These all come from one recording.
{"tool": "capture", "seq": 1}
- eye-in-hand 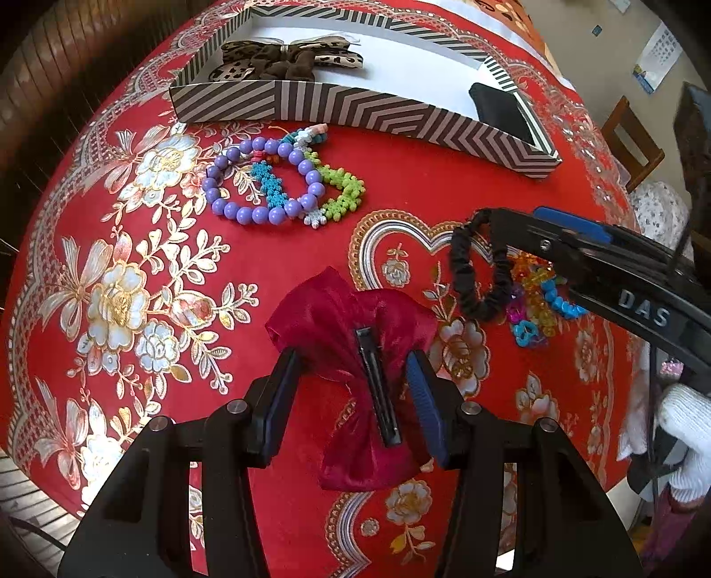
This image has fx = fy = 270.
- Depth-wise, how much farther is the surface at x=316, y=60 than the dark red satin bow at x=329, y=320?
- 0.058 m
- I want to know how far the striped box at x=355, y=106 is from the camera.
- 0.152 m
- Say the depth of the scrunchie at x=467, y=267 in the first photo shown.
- 0.151 m
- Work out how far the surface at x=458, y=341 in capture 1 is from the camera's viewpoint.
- 0.147 m
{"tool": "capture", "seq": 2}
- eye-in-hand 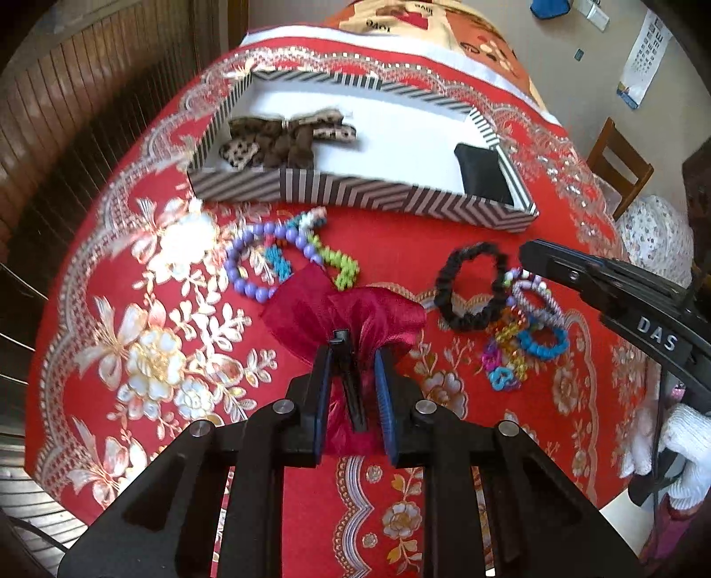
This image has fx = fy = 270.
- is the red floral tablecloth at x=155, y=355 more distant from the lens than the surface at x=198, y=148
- Nope
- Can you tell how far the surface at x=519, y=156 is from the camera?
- 0.346 m
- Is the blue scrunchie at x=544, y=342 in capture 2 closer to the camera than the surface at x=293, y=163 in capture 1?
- Nope
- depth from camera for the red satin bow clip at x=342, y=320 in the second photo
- 0.129 m
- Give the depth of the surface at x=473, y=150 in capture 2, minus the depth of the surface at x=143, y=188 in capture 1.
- 0.125 m
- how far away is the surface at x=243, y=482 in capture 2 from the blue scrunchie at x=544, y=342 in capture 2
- 0.259 m
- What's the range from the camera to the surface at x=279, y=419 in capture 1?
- 0.081 m
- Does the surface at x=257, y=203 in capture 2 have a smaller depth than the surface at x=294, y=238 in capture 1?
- Nope
